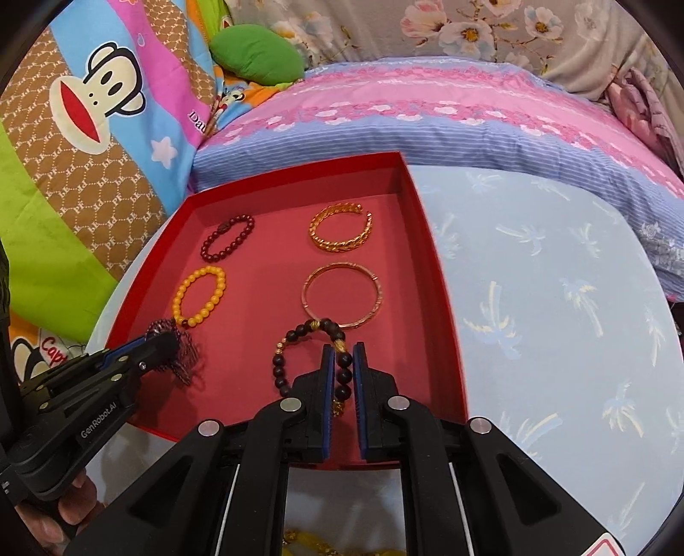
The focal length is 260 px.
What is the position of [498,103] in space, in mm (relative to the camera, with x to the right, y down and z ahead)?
(294, -349, 346)

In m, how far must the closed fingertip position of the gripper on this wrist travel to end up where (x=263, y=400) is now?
0.065

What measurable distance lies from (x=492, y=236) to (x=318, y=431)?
0.203 metres

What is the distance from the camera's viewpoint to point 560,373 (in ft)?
0.393

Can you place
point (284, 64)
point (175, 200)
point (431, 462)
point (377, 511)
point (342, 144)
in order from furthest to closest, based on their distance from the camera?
1. point (284, 64)
2. point (175, 200)
3. point (342, 144)
4. point (377, 511)
5. point (431, 462)

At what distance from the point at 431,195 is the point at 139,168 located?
16.07 inches

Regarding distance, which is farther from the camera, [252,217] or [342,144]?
[342,144]

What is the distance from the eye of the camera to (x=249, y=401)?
0.152m

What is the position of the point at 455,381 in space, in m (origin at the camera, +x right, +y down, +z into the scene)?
(0.046, 0.039, 0.097)

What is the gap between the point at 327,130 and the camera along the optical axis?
1.069ft

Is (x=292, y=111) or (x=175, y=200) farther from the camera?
(x=292, y=111)

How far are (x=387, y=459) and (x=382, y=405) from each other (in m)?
0.018

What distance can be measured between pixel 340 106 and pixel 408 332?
1.391ft

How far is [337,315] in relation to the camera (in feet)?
0.592

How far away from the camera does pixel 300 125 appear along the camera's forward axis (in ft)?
1.162

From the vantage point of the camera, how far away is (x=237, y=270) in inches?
8.98

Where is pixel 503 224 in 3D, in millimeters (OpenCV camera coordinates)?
(144, -57, 202)

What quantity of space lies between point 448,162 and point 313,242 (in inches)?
8.46

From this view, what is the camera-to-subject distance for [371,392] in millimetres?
85

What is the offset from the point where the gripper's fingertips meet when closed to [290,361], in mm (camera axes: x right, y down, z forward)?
(-35, 11, 36)

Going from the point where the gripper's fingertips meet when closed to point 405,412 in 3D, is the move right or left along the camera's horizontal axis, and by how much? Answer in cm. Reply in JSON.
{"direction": "right", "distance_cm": 1.8}

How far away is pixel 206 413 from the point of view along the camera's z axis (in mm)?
150

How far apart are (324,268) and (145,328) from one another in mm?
171

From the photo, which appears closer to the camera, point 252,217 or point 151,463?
point 151,463

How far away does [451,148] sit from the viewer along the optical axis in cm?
28.7

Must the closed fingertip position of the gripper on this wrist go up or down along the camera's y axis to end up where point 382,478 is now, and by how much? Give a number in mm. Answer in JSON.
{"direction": "down", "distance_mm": 64}

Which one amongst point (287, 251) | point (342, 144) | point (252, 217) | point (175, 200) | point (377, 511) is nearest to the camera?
point (377, 511)
